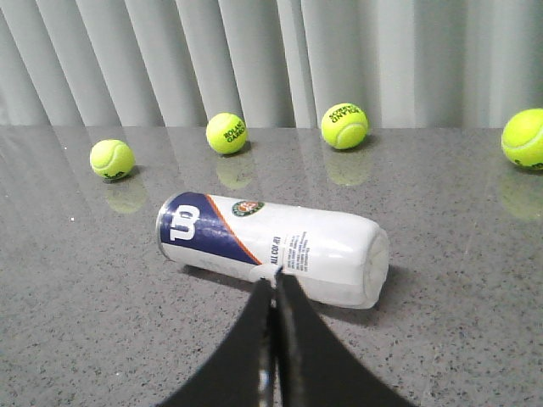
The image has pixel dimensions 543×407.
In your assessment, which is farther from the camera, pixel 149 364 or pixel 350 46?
pixel 350 46

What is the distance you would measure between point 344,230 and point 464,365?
11.8cm

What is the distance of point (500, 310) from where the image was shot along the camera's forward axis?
0.314 meters

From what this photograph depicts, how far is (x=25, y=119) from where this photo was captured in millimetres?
1131

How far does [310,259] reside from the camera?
308 millimetres

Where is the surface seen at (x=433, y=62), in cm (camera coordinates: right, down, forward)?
(23.8, -19.0, 60.9)

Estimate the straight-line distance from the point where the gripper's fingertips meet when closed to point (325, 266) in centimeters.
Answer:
18.9

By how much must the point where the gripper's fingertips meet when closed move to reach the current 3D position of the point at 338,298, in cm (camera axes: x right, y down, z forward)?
(4.8, 4.4, 18.7)

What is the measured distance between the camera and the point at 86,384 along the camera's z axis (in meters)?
0.325

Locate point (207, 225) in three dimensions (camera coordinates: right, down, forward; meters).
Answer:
(-0.054, 0.028, 0.367)

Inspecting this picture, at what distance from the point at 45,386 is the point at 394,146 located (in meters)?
0.508

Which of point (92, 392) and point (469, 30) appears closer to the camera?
point (92, 392)

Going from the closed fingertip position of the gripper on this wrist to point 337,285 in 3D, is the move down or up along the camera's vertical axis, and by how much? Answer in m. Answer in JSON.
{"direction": "down", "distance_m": 0.033}

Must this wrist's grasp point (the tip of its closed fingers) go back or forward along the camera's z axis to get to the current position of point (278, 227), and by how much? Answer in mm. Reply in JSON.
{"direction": "forward", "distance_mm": 215}

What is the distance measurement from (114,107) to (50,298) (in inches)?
26.16

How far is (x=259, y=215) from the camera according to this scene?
0.350 m

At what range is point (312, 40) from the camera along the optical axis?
66.5cm

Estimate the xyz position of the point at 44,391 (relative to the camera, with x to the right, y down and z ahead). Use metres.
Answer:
(-0.174, 0.154, 0.327)

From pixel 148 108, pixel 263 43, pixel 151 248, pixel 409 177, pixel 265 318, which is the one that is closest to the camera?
pixel 265 318

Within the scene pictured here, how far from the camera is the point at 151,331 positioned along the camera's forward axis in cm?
36.4

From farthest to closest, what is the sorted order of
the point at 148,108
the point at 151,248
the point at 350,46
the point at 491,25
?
the point at 148,108 > the point at 350,46 > the point at 491,25 > the point at 151,248

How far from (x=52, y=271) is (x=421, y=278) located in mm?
394

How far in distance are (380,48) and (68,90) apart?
30.18 inches

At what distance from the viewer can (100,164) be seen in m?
0.666

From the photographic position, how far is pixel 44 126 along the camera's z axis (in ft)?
3.721

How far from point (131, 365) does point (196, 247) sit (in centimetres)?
10.6
